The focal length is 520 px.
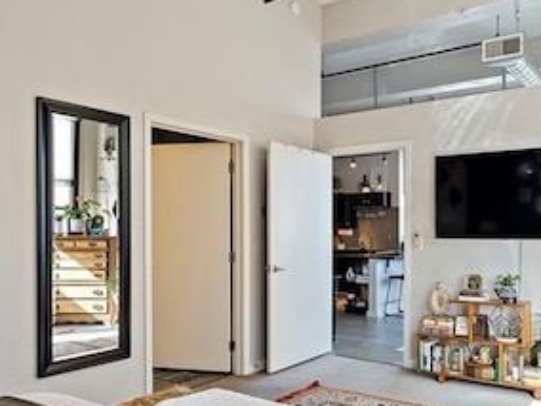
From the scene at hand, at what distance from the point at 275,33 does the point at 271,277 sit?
2295 millimetres

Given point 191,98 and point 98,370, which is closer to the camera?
point 98,370

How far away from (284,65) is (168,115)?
153cm

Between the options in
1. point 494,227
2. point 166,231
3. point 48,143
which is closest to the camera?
point 48,143

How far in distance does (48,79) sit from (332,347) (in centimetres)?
363

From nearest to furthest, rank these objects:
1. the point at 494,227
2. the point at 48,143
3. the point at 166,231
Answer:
the point at 48,143
the point at 494,227
the point at 166,231

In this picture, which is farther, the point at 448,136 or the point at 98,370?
the point at 448,136

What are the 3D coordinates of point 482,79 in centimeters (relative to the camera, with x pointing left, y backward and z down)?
(-264, -622, -151)

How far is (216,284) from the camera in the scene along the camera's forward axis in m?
4.78

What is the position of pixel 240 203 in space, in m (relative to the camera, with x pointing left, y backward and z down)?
(0.22, -4.76, 0.02)

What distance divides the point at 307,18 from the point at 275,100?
103 cm

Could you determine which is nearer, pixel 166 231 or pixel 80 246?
pixel 80 246

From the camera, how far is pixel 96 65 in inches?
150

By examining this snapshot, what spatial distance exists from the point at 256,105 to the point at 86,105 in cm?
161

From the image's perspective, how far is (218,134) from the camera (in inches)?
180

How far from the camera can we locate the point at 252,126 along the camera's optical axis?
4.87 m

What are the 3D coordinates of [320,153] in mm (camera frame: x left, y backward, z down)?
(-549, -5308, -482)

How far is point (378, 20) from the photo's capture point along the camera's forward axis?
519 cm

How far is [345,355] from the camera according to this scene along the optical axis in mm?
5214

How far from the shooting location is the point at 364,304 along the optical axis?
8.07 meters

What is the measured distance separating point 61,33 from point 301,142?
2.41 meters

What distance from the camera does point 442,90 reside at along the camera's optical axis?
6756mm

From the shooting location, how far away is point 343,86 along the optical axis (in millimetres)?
7637
